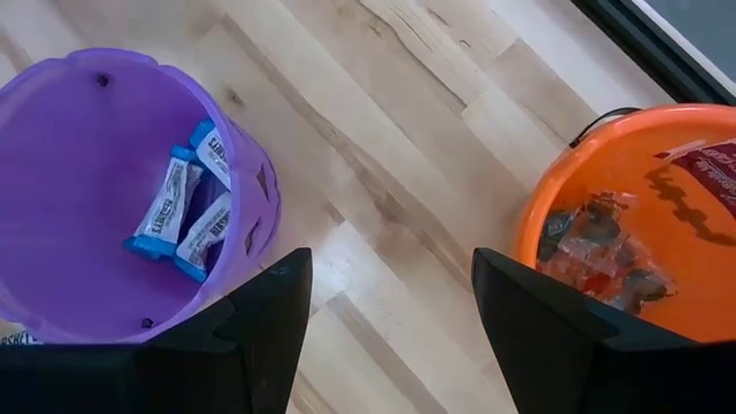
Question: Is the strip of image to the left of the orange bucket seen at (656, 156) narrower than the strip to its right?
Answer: No.

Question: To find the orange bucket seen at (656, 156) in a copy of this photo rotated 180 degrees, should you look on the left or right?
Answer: Left.

